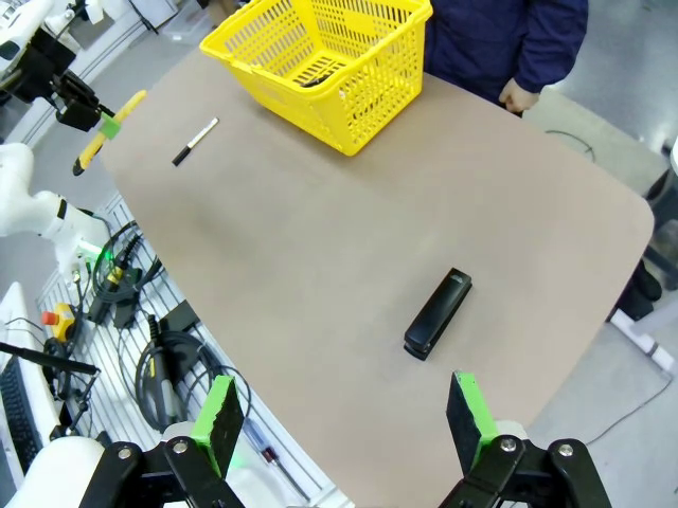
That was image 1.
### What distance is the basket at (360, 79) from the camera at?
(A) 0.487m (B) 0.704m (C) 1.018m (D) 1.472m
(A)

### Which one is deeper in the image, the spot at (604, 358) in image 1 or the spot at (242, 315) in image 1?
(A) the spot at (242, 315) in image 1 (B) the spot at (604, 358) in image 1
(B)

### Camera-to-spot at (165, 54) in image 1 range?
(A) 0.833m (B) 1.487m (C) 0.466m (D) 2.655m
(D)

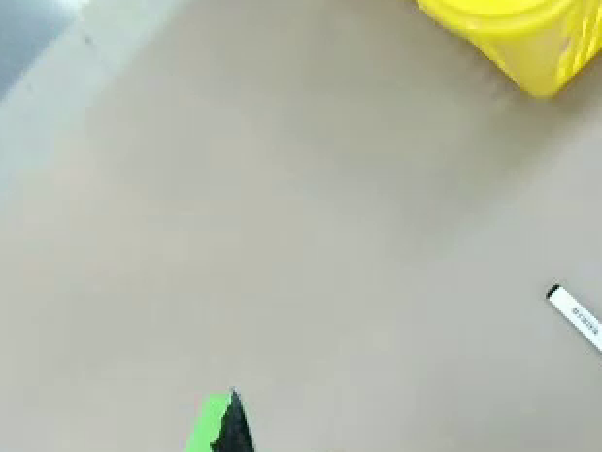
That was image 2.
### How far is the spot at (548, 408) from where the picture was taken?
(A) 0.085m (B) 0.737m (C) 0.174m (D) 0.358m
(D)

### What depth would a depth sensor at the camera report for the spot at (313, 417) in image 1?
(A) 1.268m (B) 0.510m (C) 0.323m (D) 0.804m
(B)

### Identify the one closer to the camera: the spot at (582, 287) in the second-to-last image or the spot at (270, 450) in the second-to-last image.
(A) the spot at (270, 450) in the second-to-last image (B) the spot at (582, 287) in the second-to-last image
(B)

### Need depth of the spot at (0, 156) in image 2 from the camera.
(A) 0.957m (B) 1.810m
(B)

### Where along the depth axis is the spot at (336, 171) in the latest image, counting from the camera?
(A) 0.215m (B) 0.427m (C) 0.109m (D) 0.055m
(B)

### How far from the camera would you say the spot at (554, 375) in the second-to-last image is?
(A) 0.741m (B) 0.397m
(B)

